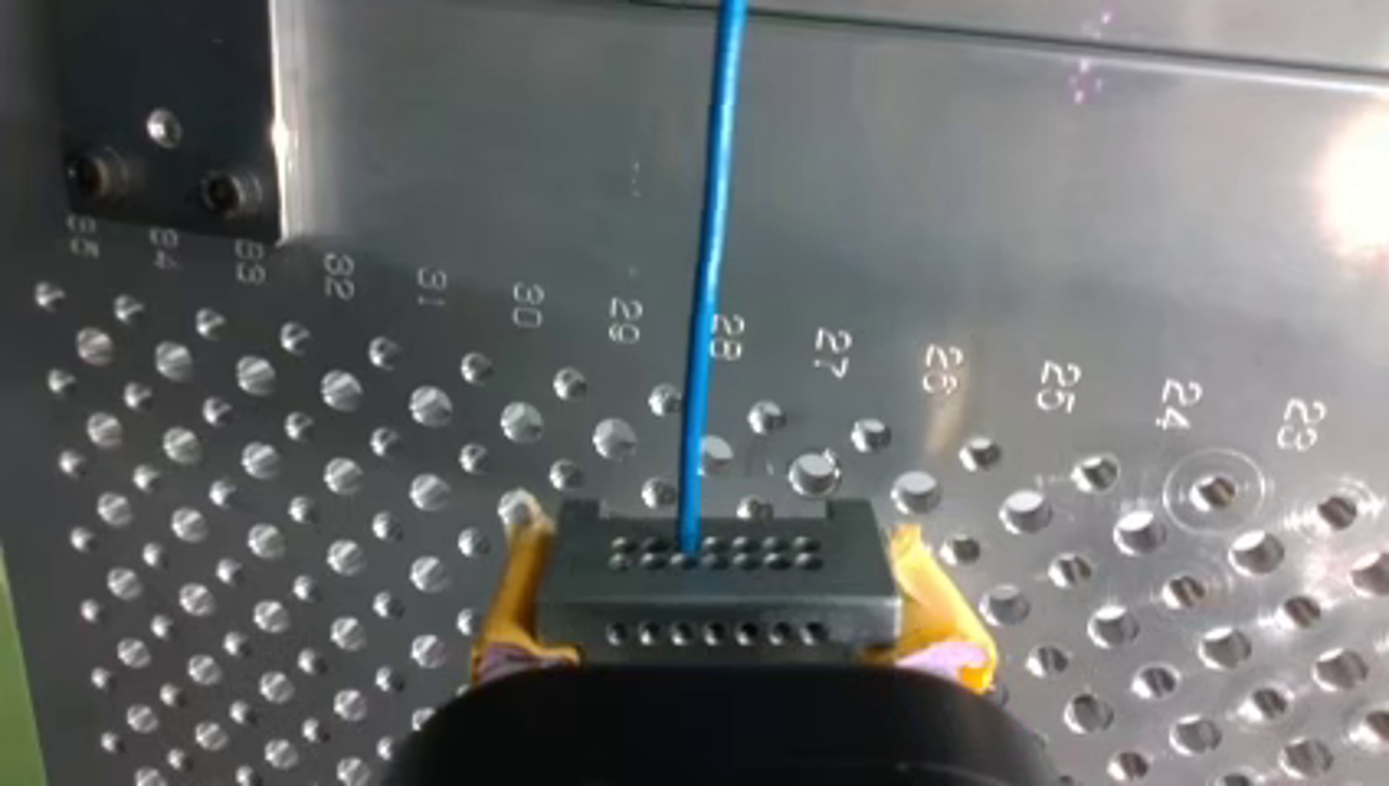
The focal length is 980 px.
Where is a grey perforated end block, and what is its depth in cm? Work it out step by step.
Position in the image: (784, 591)
Opposite edges: (545, 581), (892, 581)
Span in pixels = 892 − 545 = 347 px
Real span ≈ 3.9 cm
Distance = focal length × real span / span in pixels = 980 × 3.9 / 347 = 11.0 cm
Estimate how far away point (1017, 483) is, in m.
0.182
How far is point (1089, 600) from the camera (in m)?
0.187
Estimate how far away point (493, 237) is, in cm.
18.9
